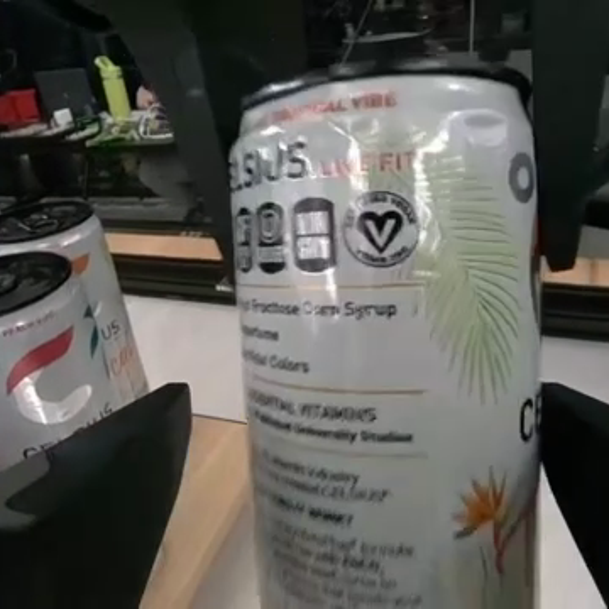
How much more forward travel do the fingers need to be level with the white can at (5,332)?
~0.069 m
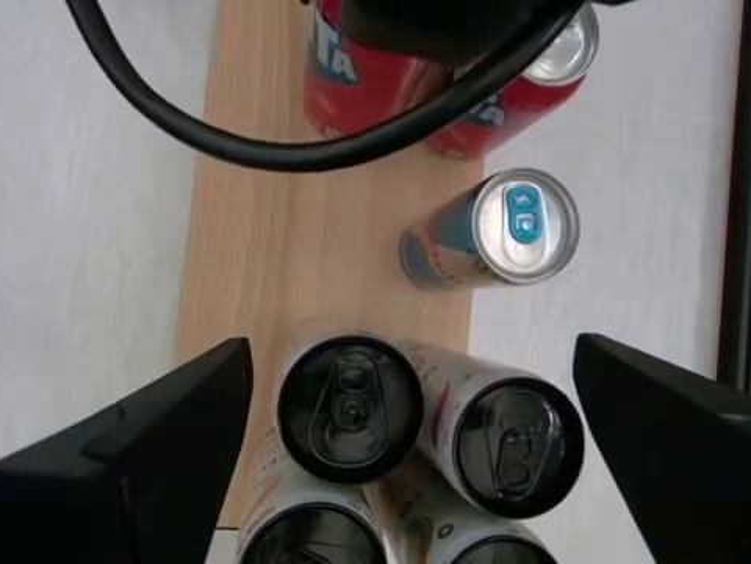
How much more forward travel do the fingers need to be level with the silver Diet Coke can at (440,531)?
~0.058 m
